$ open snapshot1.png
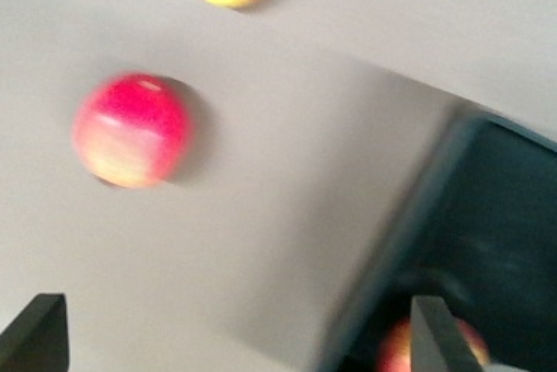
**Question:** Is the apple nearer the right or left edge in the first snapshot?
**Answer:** left

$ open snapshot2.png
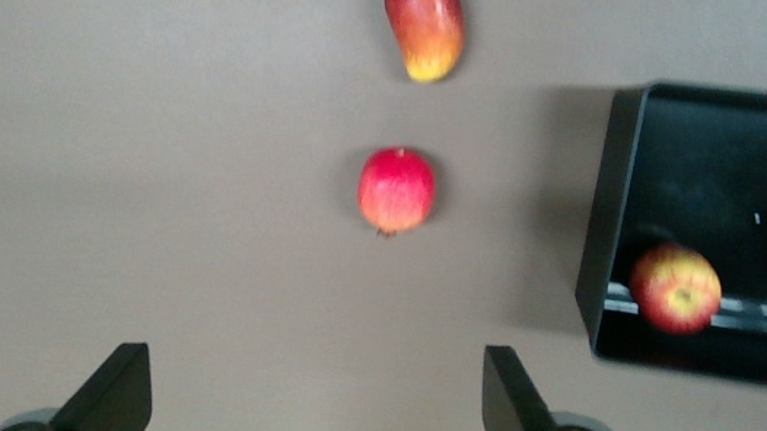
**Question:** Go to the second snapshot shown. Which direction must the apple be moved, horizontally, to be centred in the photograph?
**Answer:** left

